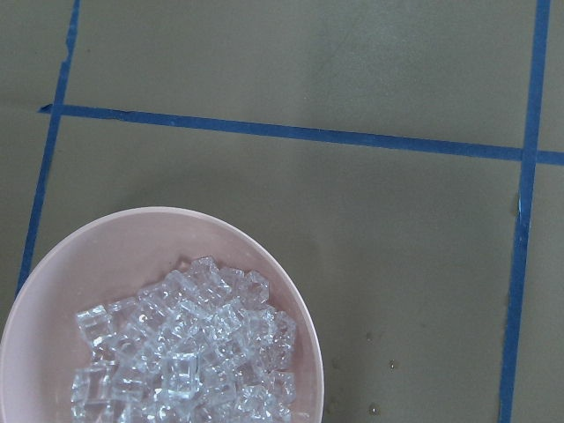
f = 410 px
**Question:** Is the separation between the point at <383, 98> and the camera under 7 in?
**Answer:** no

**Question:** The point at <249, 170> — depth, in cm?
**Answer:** Close to 34.2 cm.

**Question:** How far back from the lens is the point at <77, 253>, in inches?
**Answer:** Roughly 10.5 in from the viewpoint.

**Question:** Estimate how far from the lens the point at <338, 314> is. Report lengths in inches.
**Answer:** It's 12.6 in away.

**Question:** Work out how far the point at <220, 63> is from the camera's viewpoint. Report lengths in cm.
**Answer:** 35.6 cm.

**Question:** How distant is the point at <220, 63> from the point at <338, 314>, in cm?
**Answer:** Estimated: 23.4 cm.

